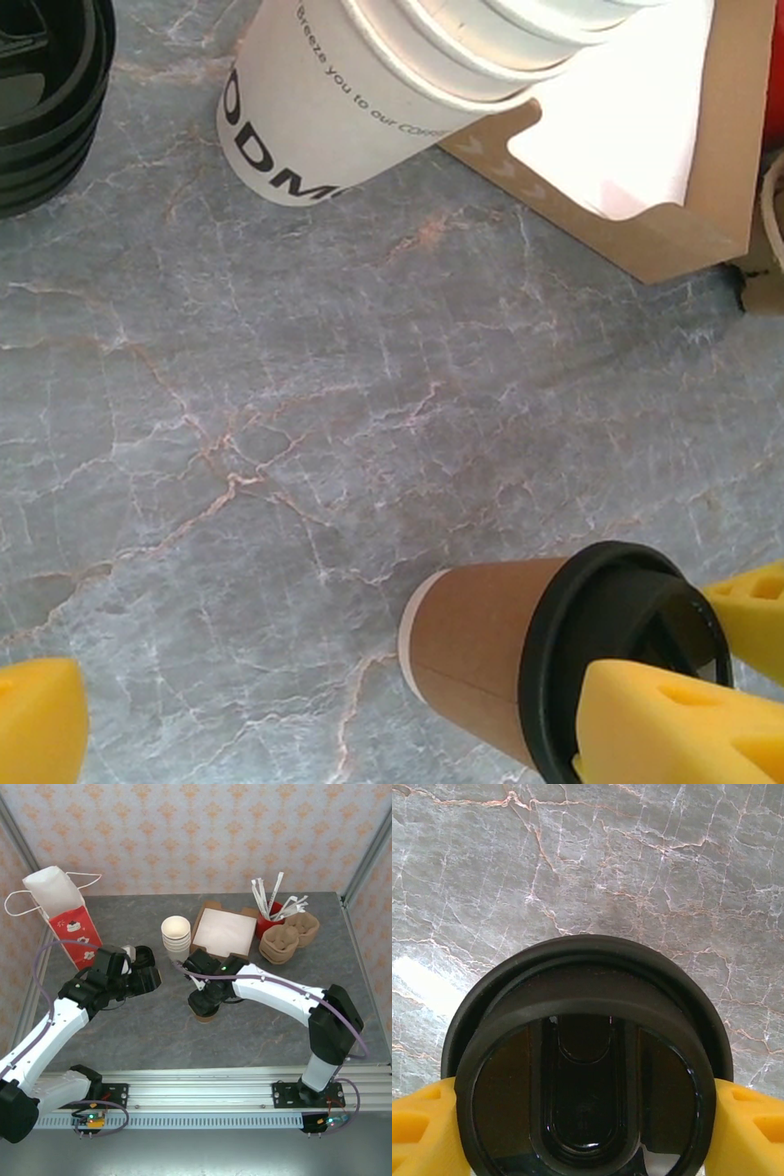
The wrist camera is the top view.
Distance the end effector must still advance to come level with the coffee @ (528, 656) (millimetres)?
94 mm
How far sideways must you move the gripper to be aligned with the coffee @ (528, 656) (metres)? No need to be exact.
0.06 m to the right
